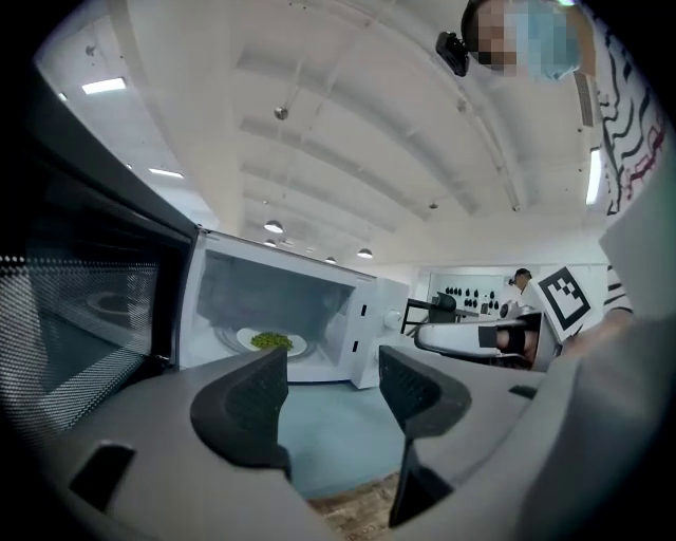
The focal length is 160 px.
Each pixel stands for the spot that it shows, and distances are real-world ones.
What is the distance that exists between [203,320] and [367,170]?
4089 millimetres

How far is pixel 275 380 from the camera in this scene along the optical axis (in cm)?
7.4

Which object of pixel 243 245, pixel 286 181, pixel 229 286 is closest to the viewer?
pixel 243 245

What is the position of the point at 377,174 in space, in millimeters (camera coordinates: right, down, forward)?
(984, -2299, 3441)

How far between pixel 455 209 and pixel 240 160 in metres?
5.765

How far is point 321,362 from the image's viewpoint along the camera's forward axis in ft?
1.033

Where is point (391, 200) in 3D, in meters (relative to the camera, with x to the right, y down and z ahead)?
(1.525, -1.962, 4.116)

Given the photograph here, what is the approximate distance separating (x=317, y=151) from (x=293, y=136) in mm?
604

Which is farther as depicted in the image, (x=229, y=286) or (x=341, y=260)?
(x=341, y=260)

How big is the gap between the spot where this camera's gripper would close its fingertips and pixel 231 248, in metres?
0.231

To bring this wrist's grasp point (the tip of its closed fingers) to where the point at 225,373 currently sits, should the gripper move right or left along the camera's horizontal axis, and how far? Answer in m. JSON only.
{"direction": "left", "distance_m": 0.053}

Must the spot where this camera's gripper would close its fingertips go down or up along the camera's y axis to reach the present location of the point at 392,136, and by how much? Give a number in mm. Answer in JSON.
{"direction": "up", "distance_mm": 2363}

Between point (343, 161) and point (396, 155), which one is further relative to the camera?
point (343, 161)

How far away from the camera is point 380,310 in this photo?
0.315 meters

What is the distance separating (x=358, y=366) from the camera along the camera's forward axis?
0.313m

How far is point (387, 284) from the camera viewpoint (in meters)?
0.324

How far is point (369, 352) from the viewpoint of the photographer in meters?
0.305

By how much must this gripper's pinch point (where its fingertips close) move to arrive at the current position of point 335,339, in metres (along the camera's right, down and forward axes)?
(-0.011, 0.104, 0.236)

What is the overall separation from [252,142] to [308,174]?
61.04 inches

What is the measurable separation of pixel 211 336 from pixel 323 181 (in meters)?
4.411

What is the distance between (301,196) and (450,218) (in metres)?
4.499

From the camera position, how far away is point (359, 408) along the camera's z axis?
249 millimetres

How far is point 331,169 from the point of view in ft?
11.375

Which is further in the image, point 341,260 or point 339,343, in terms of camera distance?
point 341,260

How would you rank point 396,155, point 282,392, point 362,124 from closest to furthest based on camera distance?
point 282,392, point 362,124, point 396,155

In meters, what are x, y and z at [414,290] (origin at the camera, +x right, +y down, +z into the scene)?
(2.804, 0.704, 5.392)

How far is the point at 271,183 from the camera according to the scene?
3.964m
